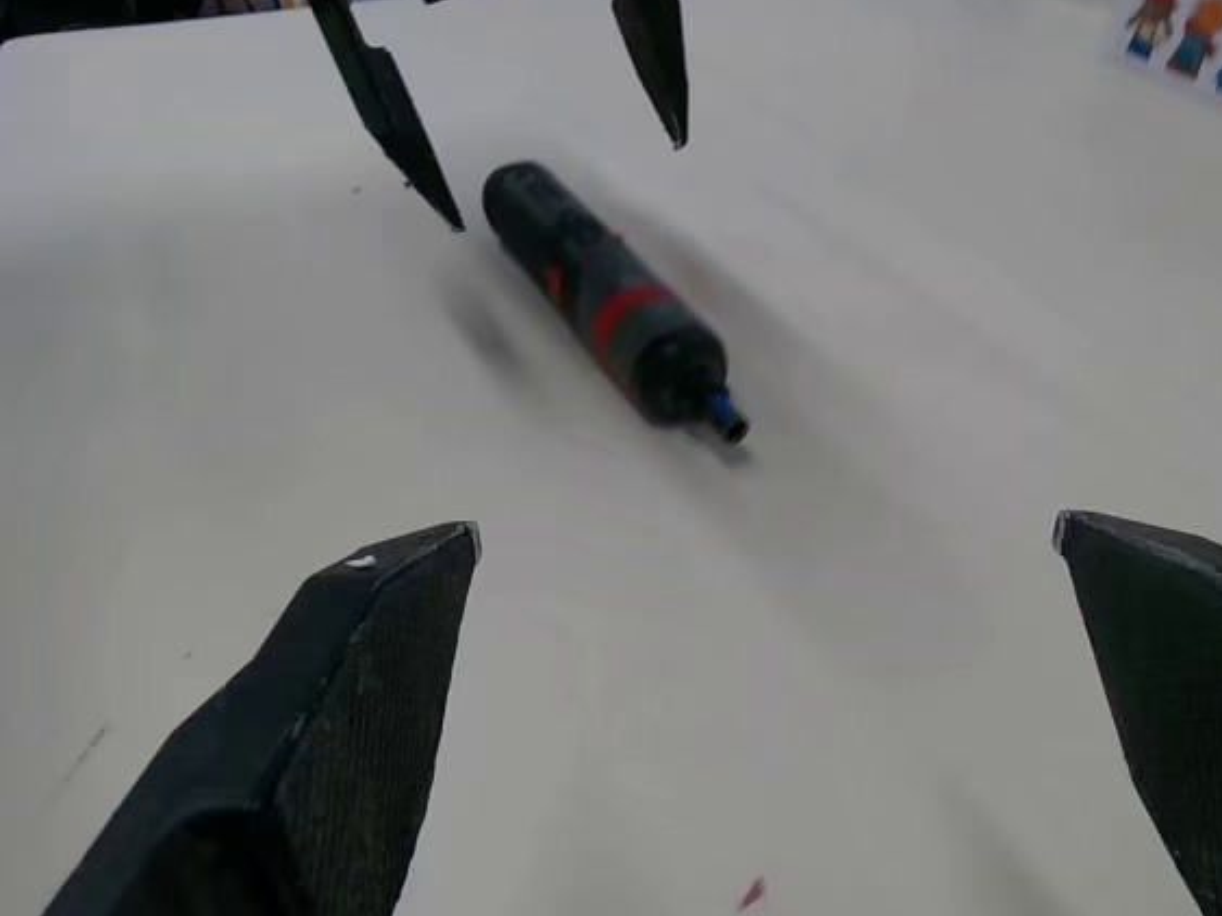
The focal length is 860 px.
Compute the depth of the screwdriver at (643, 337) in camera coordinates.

around 273 millimeters

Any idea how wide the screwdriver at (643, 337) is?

around 35 millimeters

